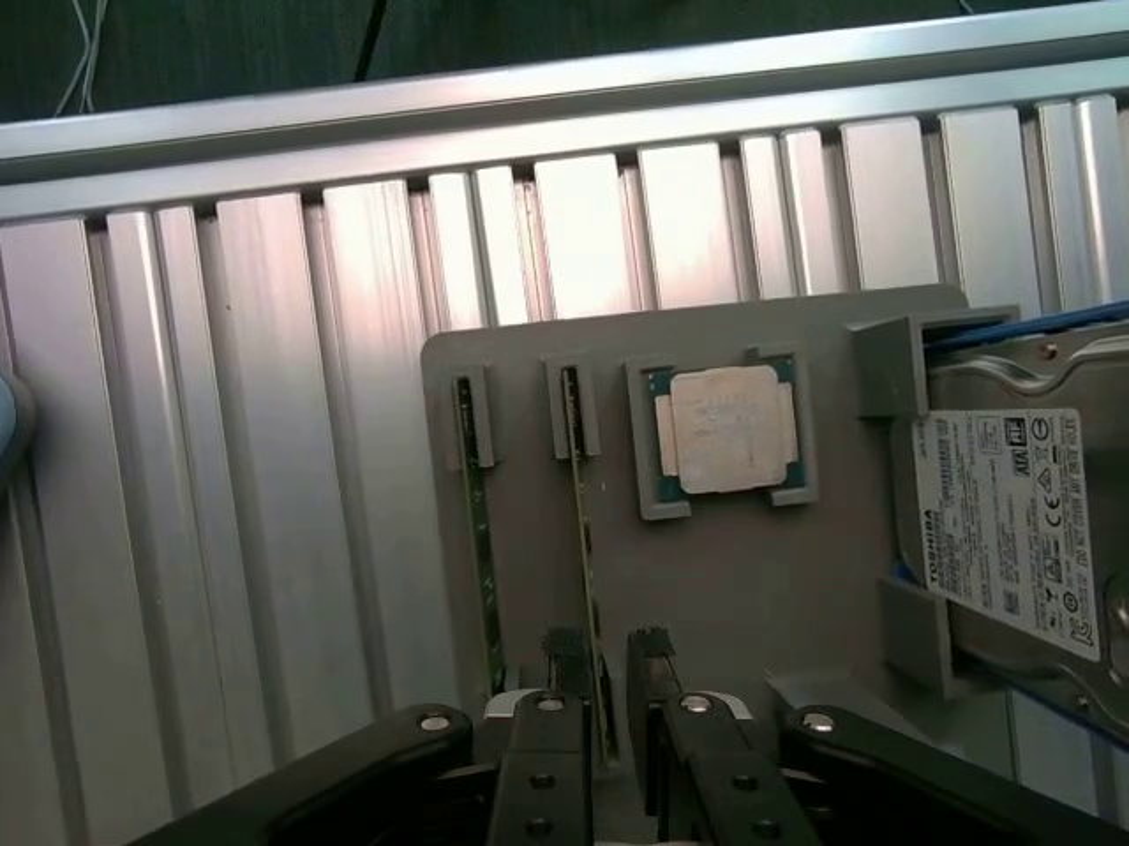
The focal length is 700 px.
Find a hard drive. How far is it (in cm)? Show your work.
Position in the image: (1013, 474)
Opposite edges: (1010, 341), (1010, 682)
Size in the image = 682 − 341 = 341 px
Real size ≈ 9.9 cm
Depth = focal length × real size / size in the image = 700 × 9.9 / 341 = 20.3 cm
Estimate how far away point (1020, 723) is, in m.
0.271
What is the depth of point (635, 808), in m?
0.254
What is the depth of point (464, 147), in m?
0.262
